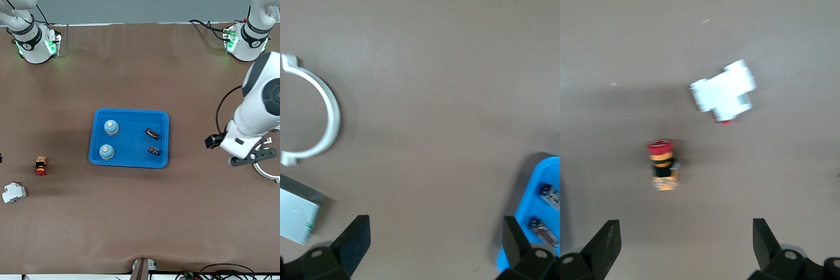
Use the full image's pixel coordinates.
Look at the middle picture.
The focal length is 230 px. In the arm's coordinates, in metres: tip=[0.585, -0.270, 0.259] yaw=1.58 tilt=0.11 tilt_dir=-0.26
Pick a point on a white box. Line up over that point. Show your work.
White box: at (288, 207)
Where the gripper would land: (449, 148)
Error right in the picture ≈ -0.305 m
Error up in the picture ≈ -0.103 m
Picture right, in the arm's axes = (cos(yaw), sin(yaw)) = (cos(1.58), sin(1.58)) = (-0.009, 1.000)
Picture up, in the arm's axes = (-sin(yaw), cos(yaw)) = (-1.000, -0.009)
Move = error right × picture right + error up × picture up = -0.305 × (-0.009, 1.000) + (-0.103) × (-1.000, -0.009) = (0.106, -0.304) m
New position = tip + move = (0.585, -0.270) + (0.106, -0.304) = (0.691, -0.574) m
Distance to move = √(0.106² + (-0.304)²) = 0.322 m
Lined up already (within 0.02 m)? 0.322 ≥ 0.02, so no
